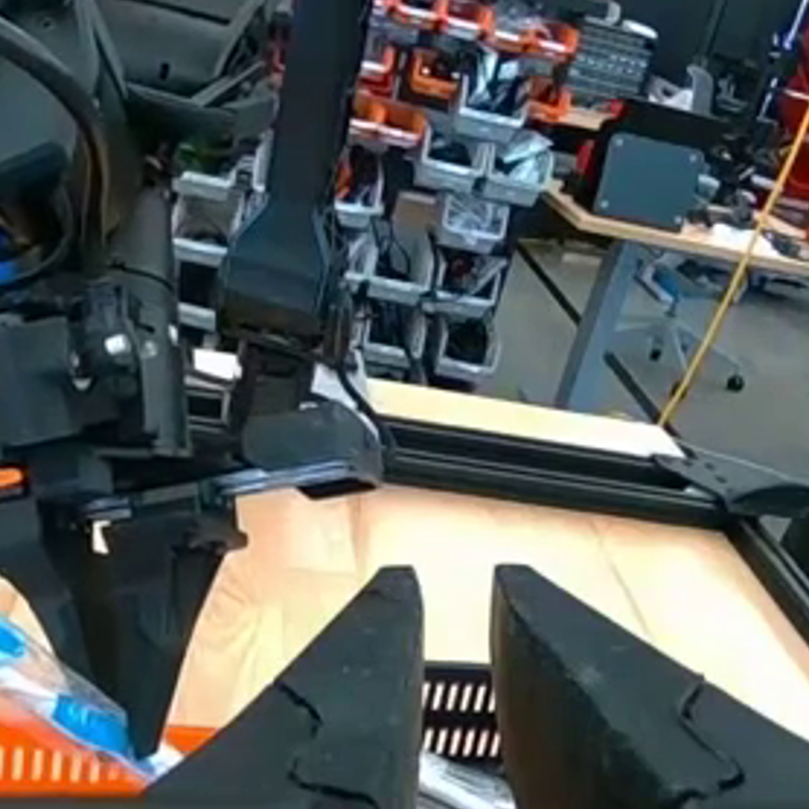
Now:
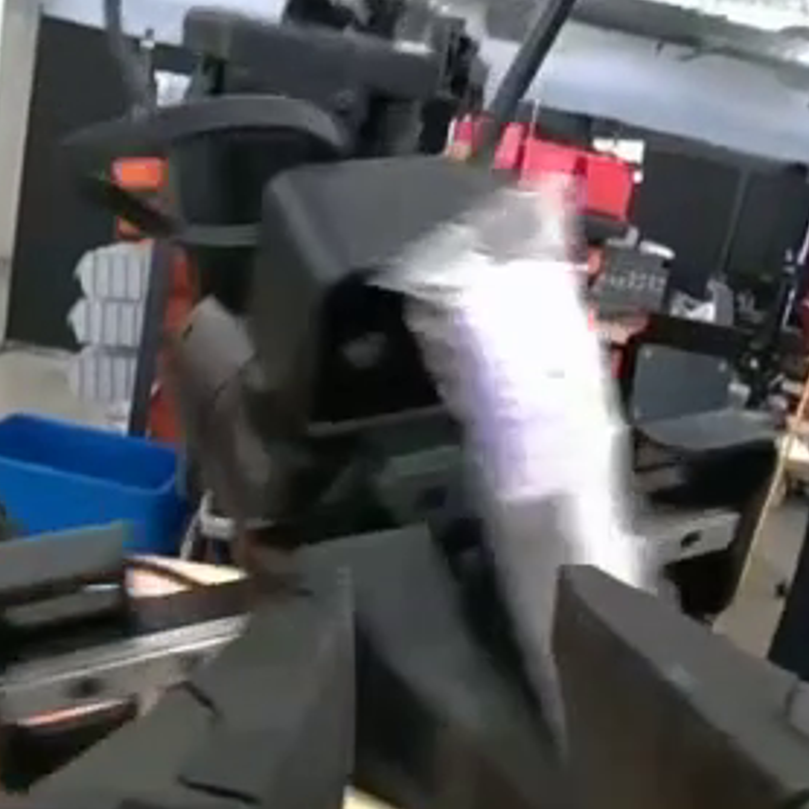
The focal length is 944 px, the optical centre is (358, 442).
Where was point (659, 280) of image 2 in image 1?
[639, 63]
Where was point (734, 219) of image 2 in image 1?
out of view
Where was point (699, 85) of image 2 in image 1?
out of view
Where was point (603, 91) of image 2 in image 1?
out of view
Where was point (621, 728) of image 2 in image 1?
on the gripper
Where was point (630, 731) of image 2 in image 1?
on the gripper
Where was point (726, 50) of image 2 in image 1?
out of view
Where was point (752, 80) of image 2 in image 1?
out of view
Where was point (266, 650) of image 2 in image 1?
on the gripper
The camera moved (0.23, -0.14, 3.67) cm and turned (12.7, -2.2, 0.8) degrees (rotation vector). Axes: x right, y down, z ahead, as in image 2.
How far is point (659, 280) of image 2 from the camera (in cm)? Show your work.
Same point in image 1: (639, 63)
Lens distortion: small
Without the rotation = (639, 63) rotated by (-12.7, 2.2, -0.8) degrees = (657, 283)
Disparity in y = 283 - 280 = 3 px, too small to triangulate
Depth by eye ≈ 382.0 cm
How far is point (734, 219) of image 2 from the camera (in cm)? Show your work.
Same point in image 1: out of view, so can't triangulate
Depth by eye ≈ 419.2 cm
